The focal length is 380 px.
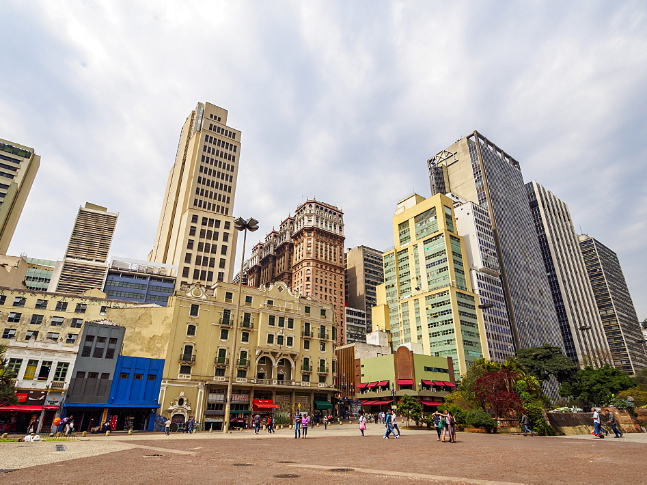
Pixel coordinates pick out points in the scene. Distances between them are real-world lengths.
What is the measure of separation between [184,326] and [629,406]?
163 ft

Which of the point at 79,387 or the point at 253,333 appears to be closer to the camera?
the point at 79,387

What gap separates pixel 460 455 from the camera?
52.6 feet

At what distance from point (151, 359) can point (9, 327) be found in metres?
22.8

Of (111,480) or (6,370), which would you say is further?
(6,370)

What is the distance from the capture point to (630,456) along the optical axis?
15130mm

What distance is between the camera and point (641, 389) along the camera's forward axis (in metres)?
76.3

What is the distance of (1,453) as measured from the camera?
646 inches

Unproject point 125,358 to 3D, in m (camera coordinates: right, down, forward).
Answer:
(-23.86, 14.05, 46.03)

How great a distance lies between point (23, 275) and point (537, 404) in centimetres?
9328

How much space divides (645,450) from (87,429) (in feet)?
160

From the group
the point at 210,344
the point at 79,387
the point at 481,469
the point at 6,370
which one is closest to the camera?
the point at 481,469

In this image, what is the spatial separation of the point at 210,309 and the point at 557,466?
48.0m

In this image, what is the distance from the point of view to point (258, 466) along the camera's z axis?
43.4 ft

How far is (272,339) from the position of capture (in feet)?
187

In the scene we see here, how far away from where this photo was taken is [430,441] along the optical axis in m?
24.5

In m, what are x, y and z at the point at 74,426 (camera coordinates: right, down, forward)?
(-27.34, 20.33, 42.02)

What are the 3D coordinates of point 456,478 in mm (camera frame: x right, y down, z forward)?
(3565, 6354, 10248)

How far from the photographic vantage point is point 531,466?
12720mm

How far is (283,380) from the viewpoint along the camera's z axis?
55.2m

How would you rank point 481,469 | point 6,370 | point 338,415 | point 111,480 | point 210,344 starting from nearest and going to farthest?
point 111,480 → point 481,469 → point 6,370 → point 210,344 → point 338,415

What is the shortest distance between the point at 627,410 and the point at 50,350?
5908cm
